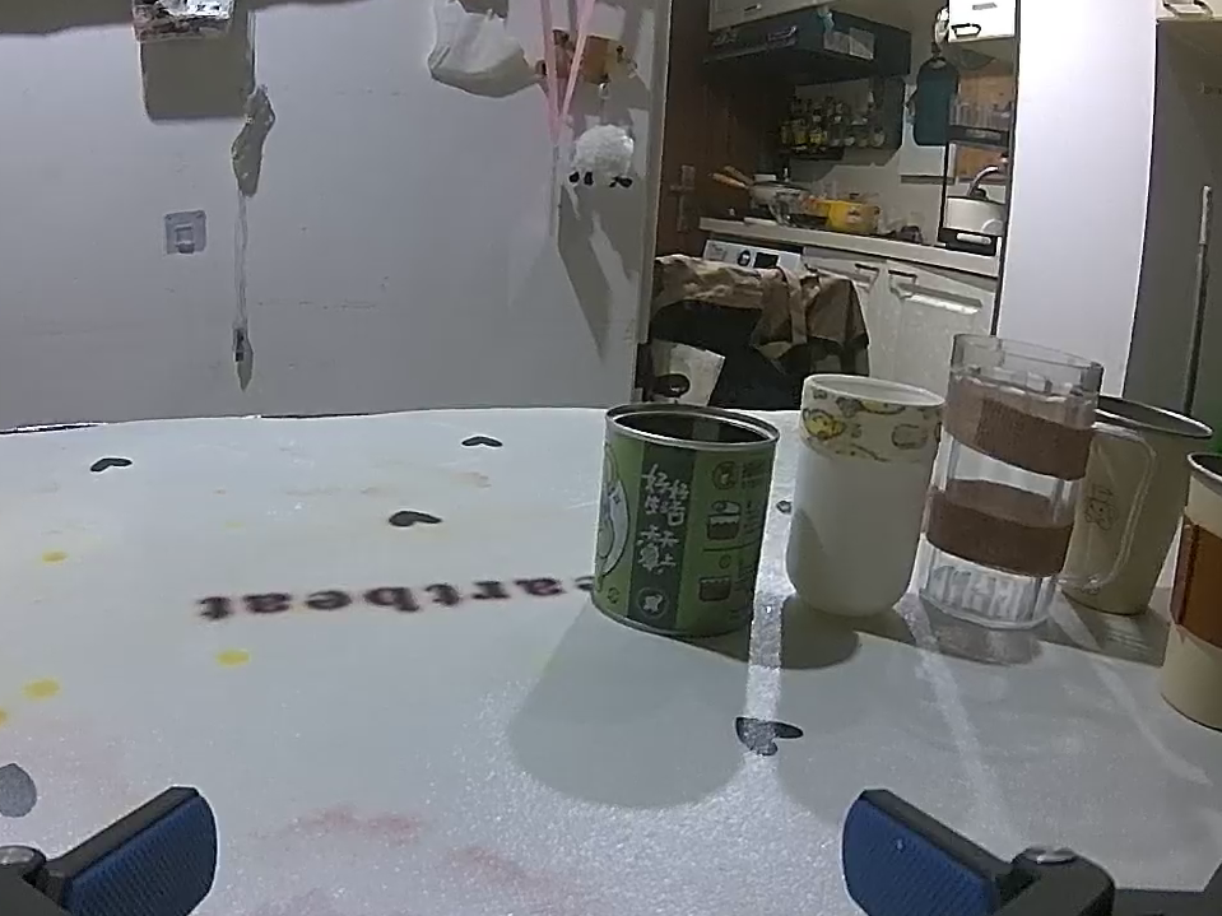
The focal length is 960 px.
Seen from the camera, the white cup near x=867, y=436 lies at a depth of 372 mm.
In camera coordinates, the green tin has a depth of 362 mm.
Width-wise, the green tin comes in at 68 mm.
